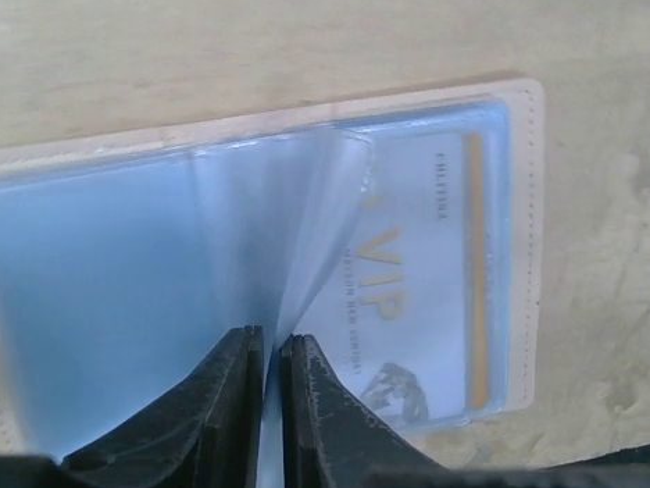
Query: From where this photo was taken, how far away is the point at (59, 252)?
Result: Its depth is about 148 mm.
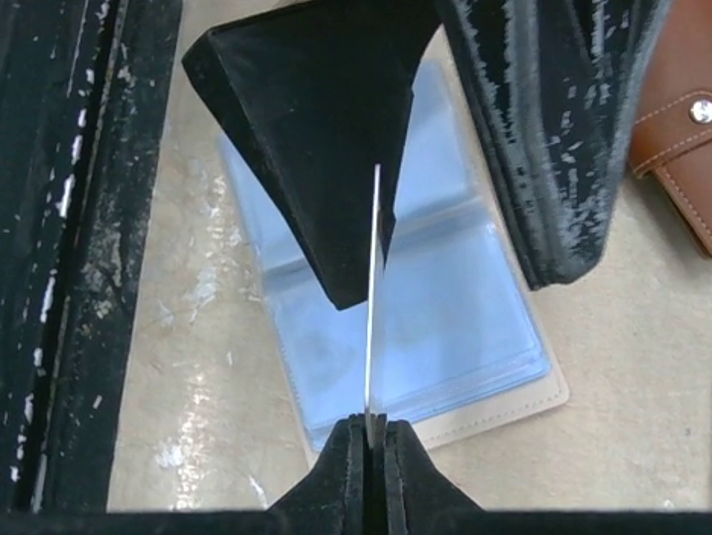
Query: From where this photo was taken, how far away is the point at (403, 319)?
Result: Its depth is about 260 mm.
